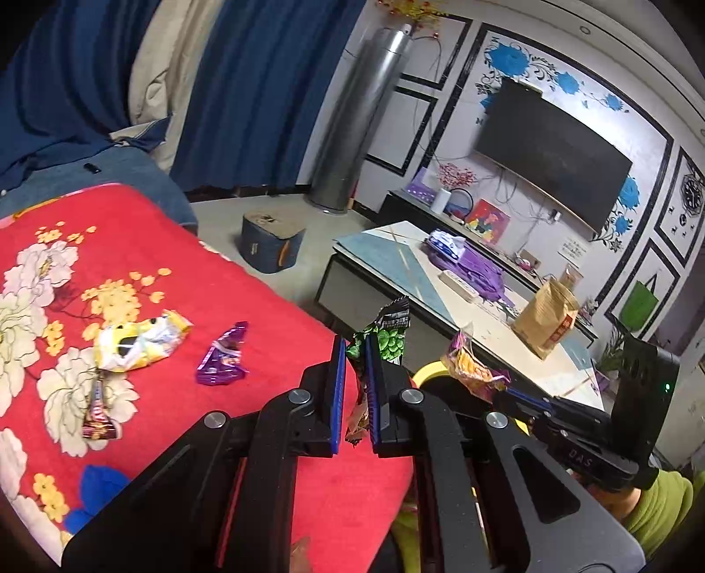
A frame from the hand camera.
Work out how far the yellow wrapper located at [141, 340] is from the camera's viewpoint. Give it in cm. Approximately 19.2 centimetres.
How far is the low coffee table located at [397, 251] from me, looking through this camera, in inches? Approximately 41.4 inches.
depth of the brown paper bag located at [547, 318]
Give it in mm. Approximately 750 millimetres.
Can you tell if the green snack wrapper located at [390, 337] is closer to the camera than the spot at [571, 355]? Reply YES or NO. YES.
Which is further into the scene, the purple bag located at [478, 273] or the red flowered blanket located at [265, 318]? The purple bag.
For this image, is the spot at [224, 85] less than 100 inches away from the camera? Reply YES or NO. YES.
